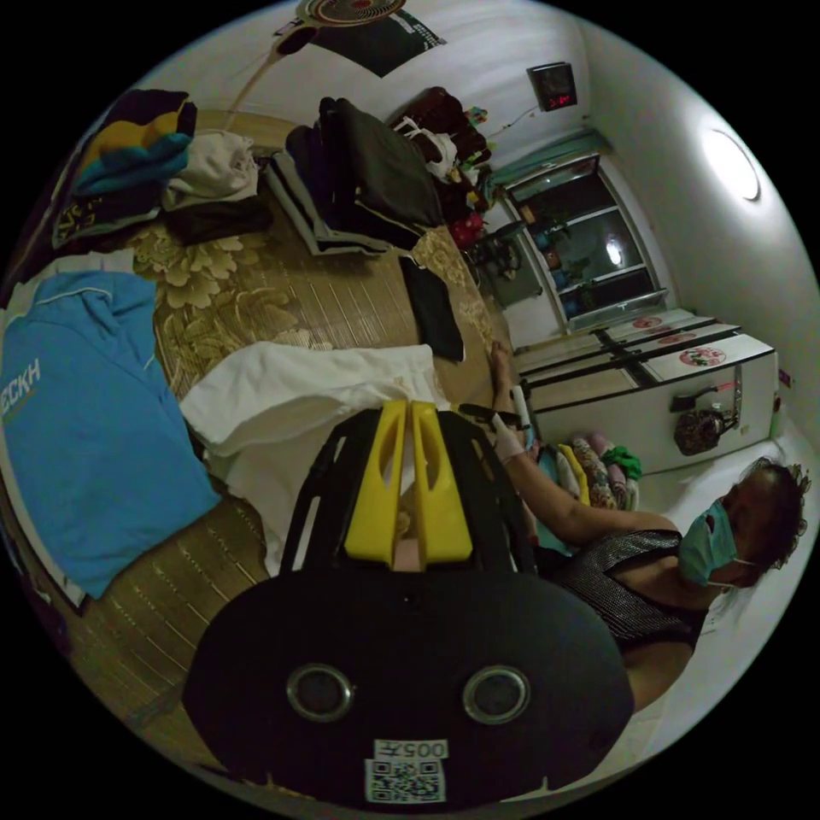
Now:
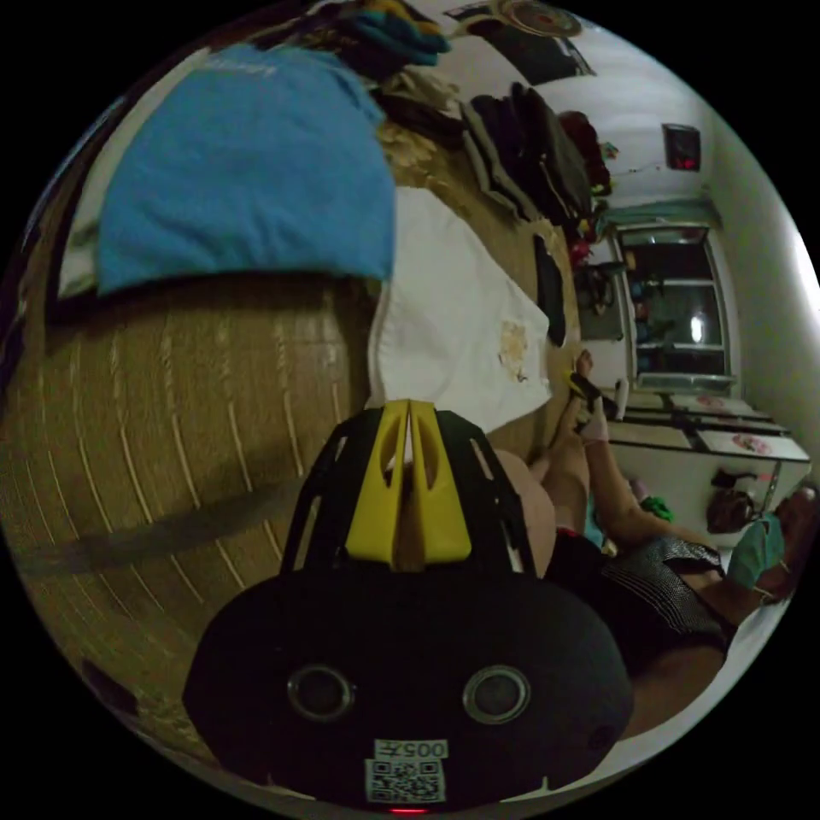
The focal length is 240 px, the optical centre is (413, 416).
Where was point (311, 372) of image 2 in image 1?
[219, 565]
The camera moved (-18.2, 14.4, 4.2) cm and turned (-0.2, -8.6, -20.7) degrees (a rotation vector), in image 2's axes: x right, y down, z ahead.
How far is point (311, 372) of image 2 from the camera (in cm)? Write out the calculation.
Match in image 1: (219, 565)
Lens distortion: too large to triangulate
Depth ≈ 22.3 cm
